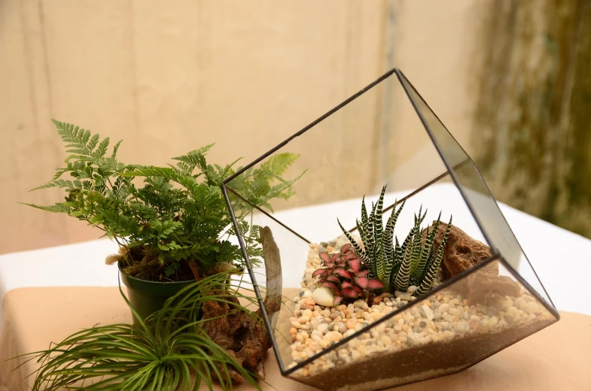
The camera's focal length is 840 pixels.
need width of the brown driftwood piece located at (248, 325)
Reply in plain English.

The real width of the brown driftwood piece located at (248, 325) is roughly 74 mm.

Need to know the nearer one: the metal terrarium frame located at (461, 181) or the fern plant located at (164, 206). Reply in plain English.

When the metal terrarium frame located at (461, 181) and the fern plant located at (164, 206) are compared by distance to the camera, the closer is the metal terrarium frame.

